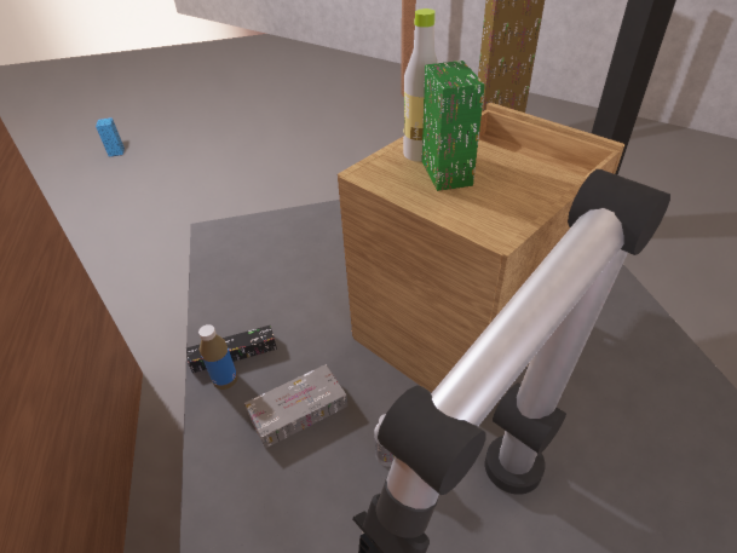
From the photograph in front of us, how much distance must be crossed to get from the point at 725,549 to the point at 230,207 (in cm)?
241.4

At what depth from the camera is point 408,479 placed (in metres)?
0.53

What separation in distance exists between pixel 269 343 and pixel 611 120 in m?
1.64

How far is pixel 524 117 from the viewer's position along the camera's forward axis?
1.07 m

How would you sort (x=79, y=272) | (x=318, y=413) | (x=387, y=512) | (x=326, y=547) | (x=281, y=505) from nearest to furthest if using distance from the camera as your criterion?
(x=387, y=512) < (x=326, y=547) < (x=281, y=505) < (x=318, y=413) < (x=79, y=272)

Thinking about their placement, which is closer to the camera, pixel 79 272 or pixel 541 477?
pixel 541 477

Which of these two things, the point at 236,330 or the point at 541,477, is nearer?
the point at 541,477

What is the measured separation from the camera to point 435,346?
3.143 feet

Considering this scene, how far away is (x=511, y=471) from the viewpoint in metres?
0.88

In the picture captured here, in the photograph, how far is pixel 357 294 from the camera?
3.473 feet

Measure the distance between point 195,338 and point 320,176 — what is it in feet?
6.03

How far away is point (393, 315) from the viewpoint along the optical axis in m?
1.00

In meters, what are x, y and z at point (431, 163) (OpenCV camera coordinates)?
(0.102, -0.183, 0.858)

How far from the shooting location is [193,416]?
103.7 cm

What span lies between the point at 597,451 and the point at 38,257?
134.4cm

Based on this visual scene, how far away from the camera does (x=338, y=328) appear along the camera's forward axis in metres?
1.20

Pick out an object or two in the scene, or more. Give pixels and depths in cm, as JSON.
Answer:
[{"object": "bottle", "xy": [217, 358], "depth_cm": 102.1}, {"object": "box", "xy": [295, 405], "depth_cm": 99.9}]

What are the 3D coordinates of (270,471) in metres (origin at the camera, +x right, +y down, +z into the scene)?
(-0.181, 0.360, 0.943)
